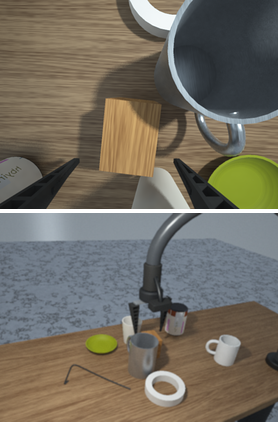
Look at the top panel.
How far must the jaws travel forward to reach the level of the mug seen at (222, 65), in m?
roughly 0.04 m

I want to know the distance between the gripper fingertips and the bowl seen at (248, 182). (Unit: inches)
roughly 7 in

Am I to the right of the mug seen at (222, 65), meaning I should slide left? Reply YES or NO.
NO

